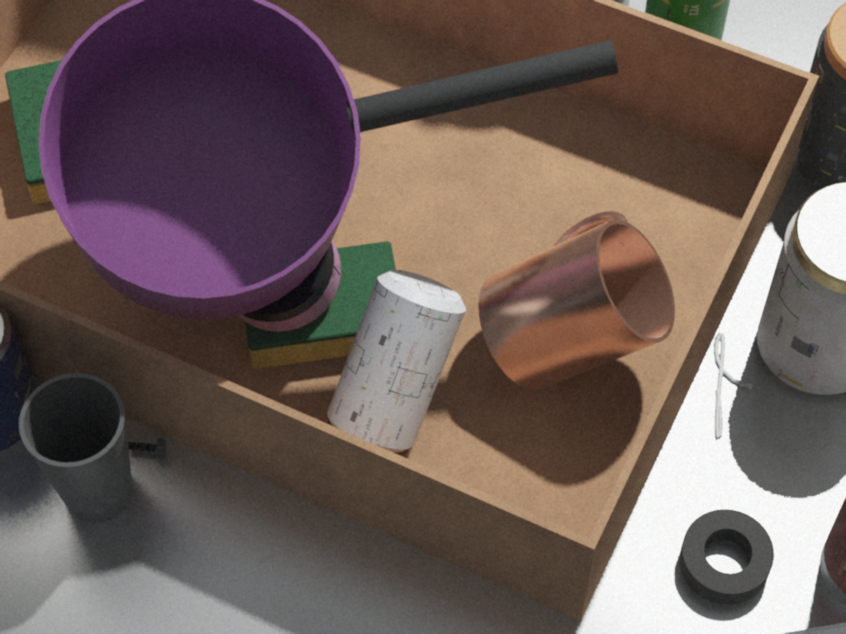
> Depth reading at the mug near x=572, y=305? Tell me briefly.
Somewhere near 4.0 feet.
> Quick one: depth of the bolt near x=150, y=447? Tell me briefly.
4.2 feet from the camera.
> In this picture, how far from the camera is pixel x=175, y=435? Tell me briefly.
4.2 feet.
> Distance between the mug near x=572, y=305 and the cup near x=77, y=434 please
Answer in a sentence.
The distance is about 1.1 feet.
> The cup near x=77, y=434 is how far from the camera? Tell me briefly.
4.1 feet, roughly.
